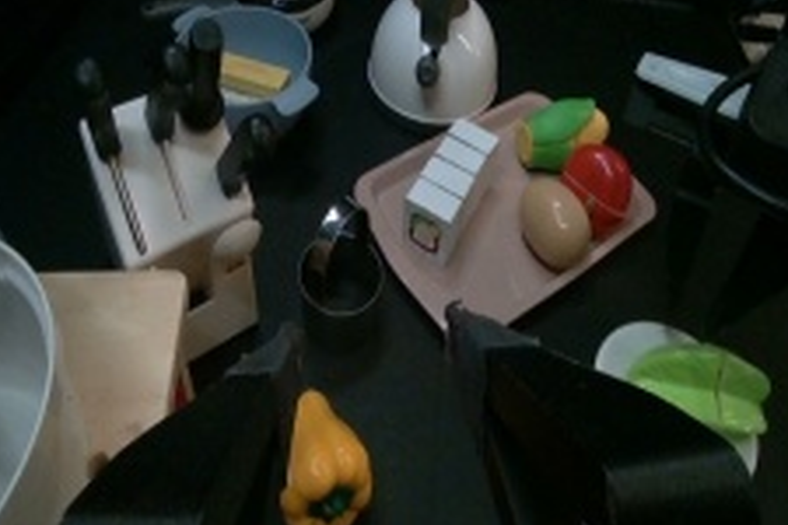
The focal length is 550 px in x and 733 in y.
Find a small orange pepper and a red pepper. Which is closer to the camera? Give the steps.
Small orange pepper: at (323, 463), depth ≈ 27.8 cm
Red pepper: at (600, 173), depth ≈ 41.4 cm
Depths: 27.8 < 41.4
Answer: small orange pepper
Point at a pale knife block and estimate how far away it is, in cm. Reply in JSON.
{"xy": [155, 169], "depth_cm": 27.8}
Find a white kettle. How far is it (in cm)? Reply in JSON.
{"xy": [429, 50], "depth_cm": 46.5}
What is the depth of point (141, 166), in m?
0.276
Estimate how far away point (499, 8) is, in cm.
61.6
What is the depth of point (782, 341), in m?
0.391
